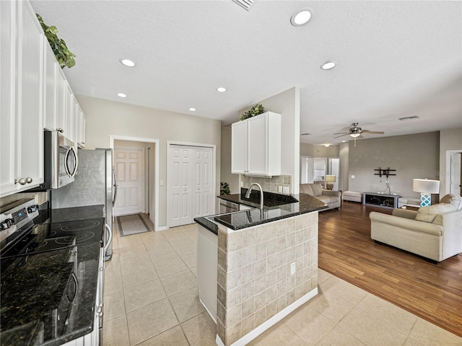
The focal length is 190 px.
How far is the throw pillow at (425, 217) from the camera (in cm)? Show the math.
Opposite edges: (415, 216), (434, 218)
True size ≈ 30.4 cm
Apparent size = √((434 − 415)² + (218 − 216)²) = 19 px
Depth = focal length × true size ÷ apparent size = 190 × 30.4 ÷ 19 = 304.0 cm
